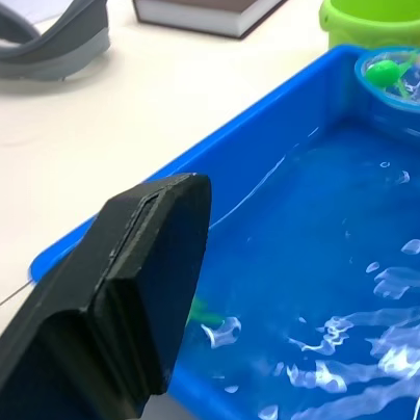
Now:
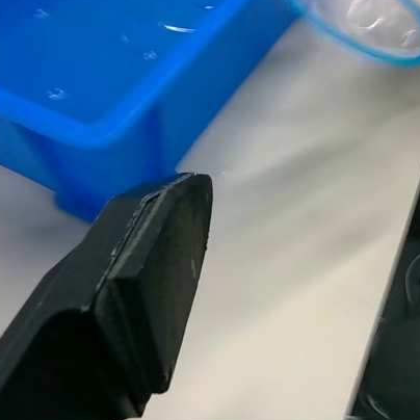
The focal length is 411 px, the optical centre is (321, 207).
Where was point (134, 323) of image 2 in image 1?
on the gripper
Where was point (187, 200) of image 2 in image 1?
on the gripper
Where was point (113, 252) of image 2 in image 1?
on the gripper
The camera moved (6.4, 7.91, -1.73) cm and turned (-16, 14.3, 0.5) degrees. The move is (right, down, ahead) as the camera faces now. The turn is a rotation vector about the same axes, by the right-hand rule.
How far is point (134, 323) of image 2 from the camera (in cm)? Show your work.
Match in image 1: it moves with the camera, so can't triangulate
Estimated depth ≈ 6.0 cm
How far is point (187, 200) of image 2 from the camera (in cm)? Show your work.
Match in image 1: it moves with the camera, so can't triangulate
Estimated depth ≈ 7.7 cm
